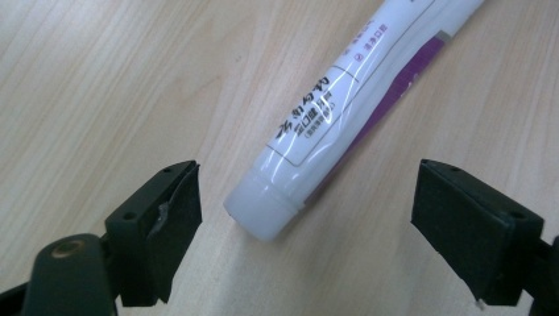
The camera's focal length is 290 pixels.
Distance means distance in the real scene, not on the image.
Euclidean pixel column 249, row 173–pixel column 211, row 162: 4.2 centimeters
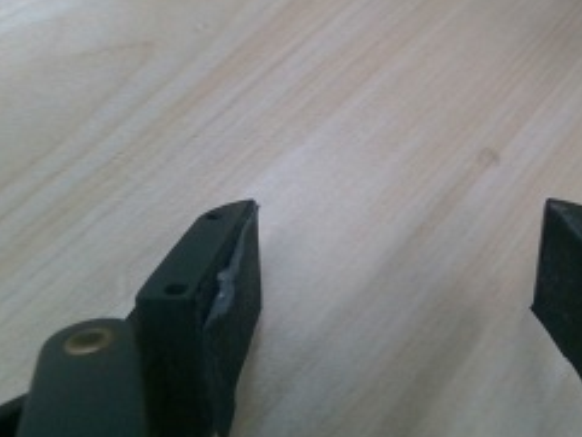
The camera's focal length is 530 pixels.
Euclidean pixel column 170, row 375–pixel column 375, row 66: 11.0 centimeters
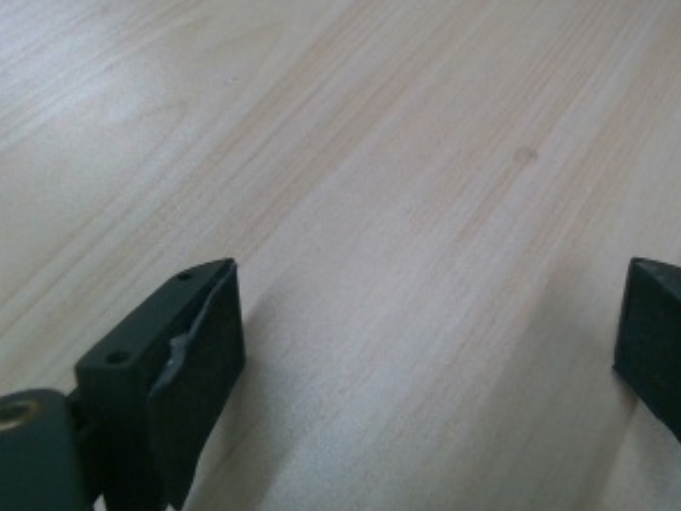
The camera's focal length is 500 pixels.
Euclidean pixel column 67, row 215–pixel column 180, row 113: 4.1 centimeters
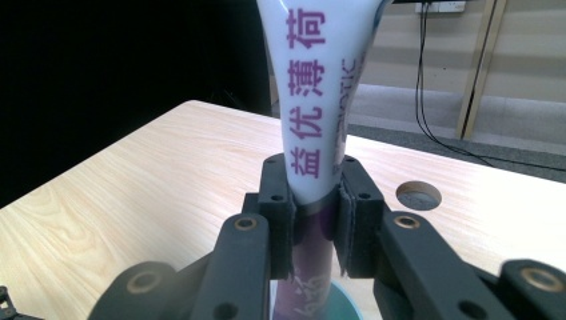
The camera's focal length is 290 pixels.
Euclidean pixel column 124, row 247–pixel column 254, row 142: 25.0 centimeters
